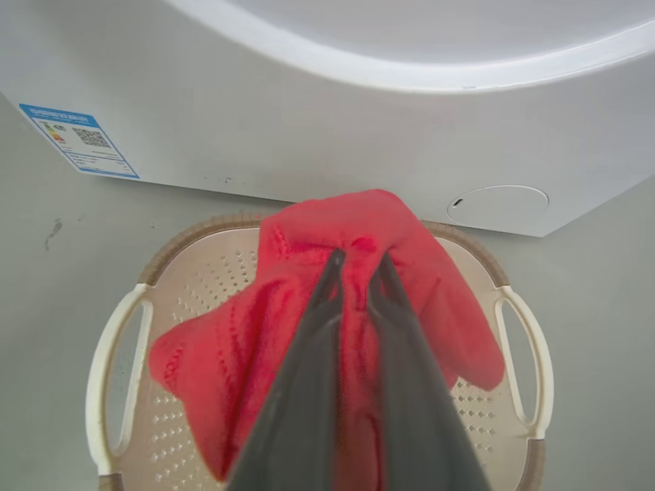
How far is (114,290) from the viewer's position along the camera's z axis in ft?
1.336

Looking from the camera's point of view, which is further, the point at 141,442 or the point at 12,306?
the point at 12,306

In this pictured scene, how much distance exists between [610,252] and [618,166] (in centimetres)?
27.6

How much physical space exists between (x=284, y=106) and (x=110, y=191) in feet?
0.980

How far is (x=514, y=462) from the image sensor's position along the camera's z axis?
9.40 inches

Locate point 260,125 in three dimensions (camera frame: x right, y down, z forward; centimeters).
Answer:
(-6.0, -10.7, 30.5)

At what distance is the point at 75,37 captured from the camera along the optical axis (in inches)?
9.64

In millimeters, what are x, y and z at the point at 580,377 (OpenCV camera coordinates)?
(329, 174, 402)

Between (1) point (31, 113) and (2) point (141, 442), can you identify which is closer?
(2) point (141, 442)

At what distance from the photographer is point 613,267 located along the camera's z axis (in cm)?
46.9

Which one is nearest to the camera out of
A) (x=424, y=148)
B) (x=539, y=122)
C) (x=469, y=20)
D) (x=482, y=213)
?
(x=469, y=20)

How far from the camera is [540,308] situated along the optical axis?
435mm

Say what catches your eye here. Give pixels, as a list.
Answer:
- cream basket [119, 328]
- red garment [355, 321]

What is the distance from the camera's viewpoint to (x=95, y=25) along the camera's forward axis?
0.233m

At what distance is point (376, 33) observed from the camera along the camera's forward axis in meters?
0.227

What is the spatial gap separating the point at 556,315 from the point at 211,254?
44.5cm

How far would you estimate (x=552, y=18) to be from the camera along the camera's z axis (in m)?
0.195

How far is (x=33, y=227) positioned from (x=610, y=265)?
2.599ft
